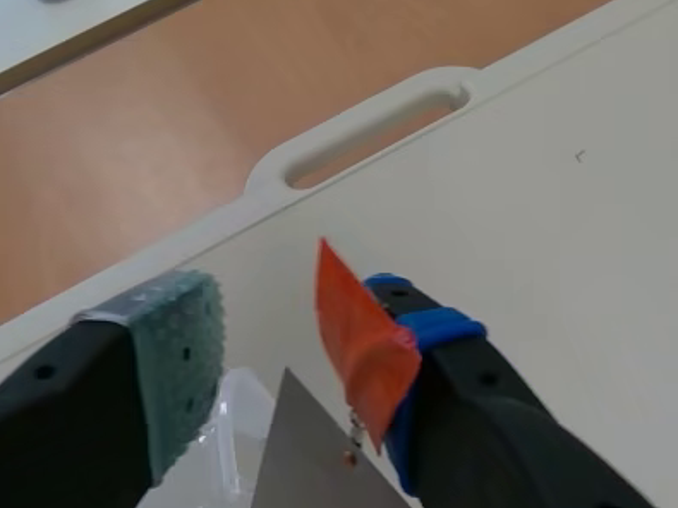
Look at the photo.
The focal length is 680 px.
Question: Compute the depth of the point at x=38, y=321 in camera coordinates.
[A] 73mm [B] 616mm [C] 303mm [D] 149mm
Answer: [C]

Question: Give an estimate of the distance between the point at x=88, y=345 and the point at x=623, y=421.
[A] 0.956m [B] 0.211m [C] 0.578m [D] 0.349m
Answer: [B]

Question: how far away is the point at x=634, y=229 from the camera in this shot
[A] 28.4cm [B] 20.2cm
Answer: [A]

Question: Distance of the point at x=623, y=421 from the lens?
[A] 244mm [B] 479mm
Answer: [A]

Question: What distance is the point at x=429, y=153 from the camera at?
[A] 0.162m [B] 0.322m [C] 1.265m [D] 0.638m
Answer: [B]

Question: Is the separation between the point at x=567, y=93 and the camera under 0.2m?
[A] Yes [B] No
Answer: [B]

